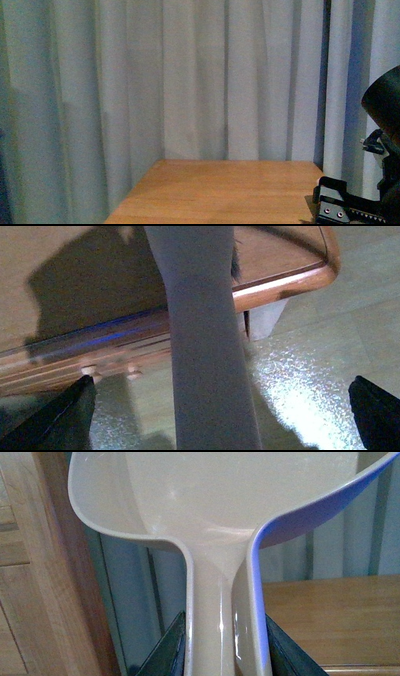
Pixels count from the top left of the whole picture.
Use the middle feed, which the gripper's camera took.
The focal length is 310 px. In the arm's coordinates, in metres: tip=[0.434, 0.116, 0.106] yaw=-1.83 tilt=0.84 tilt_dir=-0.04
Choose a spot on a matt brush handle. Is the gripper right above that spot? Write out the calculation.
Matt brush handle: at (195, 322)
Spot straight below the gripper: (219, 388)
Gap right in the image ≈ -0.008 m
Gap up in the image ≈ 0.021 m
Image right, in the arm's axes = (cos(yaw), sin(yaw)) = (cos(-1.83), sin(-1.83)) = (-0.256, -0.967)
Image up, in the arm's axes = (-sin(yaw), cos(yaw)) = (0.967, -0.256)
Move = gap right × image right + gap up × image up = -0.008 × (-0.256, -0.967) + 0.021 × (0.967, -0.256) = (0.022, 0.002) m
Target = tip + move = (0.434, 0.116) + (0.022, 0.002) = (0.456, 0.118) m
Length of the move = √(0.022² + 0.002²) = 0.022 m
Lined up (within 0.02 m)? 0.022 ≥ 0.02, so no
